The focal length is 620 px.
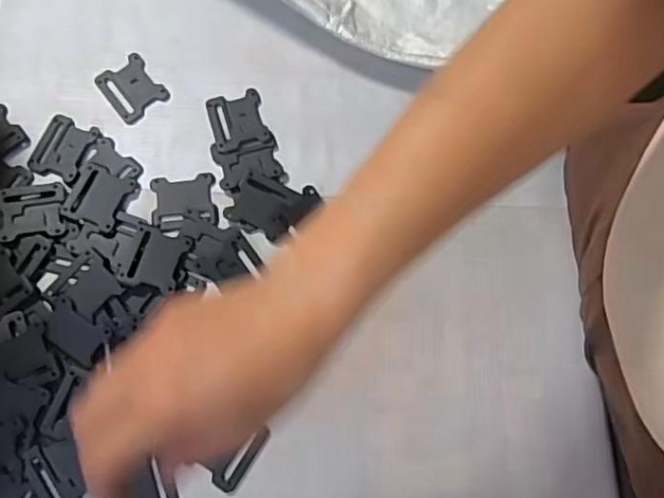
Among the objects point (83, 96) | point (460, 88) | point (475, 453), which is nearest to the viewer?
point (460, 88)

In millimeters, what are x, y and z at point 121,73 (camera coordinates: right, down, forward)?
(-176, -147, 501)

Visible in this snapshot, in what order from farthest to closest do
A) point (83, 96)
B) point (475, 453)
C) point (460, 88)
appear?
1. point (83, 96)
2. point (475, 453)
3. point (460, 88)

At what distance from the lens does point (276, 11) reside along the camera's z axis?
20.60 inches

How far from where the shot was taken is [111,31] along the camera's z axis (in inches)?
20.10

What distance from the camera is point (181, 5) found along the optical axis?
1.695 ft

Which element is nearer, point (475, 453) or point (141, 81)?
point (475, 453)

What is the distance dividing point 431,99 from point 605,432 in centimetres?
29.7

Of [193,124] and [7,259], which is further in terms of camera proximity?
[193,124]

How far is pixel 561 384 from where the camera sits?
45.7cm

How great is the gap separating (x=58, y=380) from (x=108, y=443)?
199 millimetres

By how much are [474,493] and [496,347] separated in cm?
10.3

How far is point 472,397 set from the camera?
1.499 ft

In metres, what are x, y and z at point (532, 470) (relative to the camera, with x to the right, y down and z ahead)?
(0.139, 0.154, 0.446)

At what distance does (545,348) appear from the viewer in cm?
46.2

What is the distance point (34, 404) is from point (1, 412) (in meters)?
0.023

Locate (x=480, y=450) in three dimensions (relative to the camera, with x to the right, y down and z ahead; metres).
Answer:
(0.104, 0.142, 0.450)

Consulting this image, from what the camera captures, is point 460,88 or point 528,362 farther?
point 528,362

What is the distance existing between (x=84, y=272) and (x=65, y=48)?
199mm

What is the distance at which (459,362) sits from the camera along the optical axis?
46.1 cm

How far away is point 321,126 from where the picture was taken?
50.2cm

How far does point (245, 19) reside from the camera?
1.707ft

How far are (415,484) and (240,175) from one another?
26.1 centimetres
